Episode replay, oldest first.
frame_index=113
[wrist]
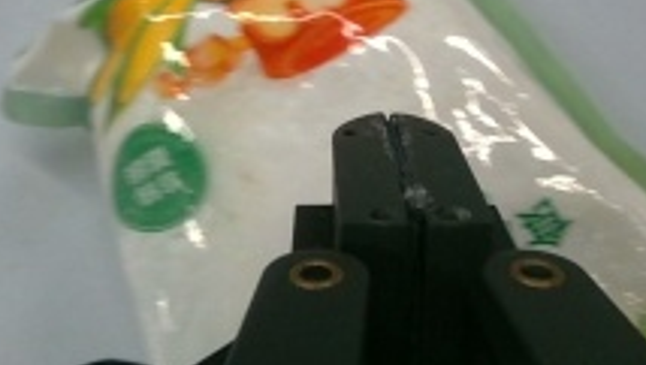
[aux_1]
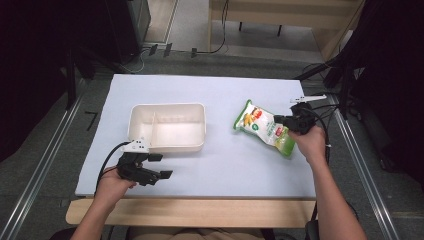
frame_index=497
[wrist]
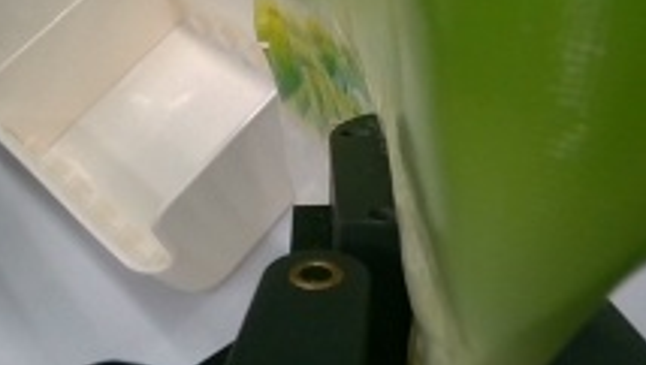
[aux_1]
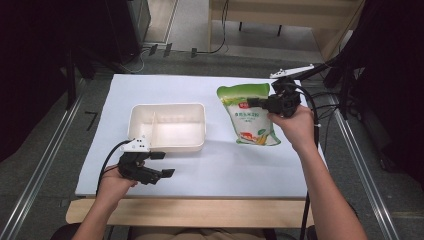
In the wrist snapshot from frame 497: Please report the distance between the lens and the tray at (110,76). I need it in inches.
Approx. 16.2 inches.

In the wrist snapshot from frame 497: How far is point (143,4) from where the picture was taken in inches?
Approx. 15.7 inches.

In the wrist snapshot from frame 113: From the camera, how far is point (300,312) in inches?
Approx. 2.7 inches.

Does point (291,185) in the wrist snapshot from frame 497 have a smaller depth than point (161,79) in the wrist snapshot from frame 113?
No.

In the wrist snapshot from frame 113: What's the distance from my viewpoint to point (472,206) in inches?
Approx. 3.3 inches.

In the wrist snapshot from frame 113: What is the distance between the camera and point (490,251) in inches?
Approx. 3.2 inches.

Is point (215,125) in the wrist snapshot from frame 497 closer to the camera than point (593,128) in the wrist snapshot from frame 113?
No.

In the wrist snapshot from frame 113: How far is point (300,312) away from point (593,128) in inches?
Approx. 5.6 inches.

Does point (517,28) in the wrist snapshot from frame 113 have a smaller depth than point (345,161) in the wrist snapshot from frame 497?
No.

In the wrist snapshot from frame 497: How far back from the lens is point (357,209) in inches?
Approx. 3.5 inches.

